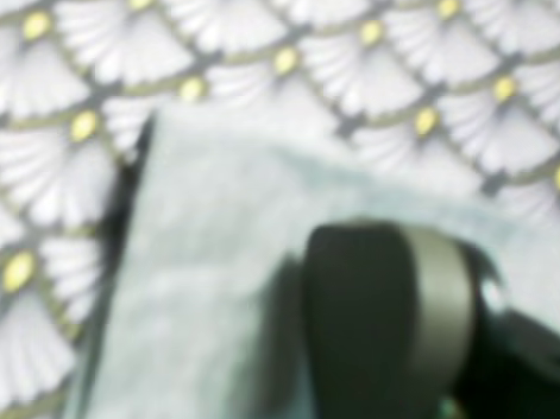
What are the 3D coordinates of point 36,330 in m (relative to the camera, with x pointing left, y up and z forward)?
(0.045, -0.022, 0.112)

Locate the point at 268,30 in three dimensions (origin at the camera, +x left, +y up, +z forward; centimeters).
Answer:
(0.4, 4.3, 17.0)

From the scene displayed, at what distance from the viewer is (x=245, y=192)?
13.1cm

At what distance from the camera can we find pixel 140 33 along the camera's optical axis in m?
0.152

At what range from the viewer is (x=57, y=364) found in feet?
0.364

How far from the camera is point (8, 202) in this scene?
0.396 ft

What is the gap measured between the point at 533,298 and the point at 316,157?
0.170 ft

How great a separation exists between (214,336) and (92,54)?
0.232ft

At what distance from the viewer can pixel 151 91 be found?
14.7 cm

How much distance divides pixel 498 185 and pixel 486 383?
102 mm

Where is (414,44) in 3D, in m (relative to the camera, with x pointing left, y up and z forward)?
(-0.032, 0.041, 0.188)

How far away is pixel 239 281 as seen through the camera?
0.406 ft

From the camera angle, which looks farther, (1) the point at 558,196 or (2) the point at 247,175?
(1) the point at 558,196

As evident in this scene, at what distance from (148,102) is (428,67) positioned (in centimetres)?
7.8

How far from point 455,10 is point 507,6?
0.057 ft

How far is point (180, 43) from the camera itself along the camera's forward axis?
6.16 inches

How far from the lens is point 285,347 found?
0.122m

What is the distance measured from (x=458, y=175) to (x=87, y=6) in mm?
96

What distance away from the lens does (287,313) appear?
125mm
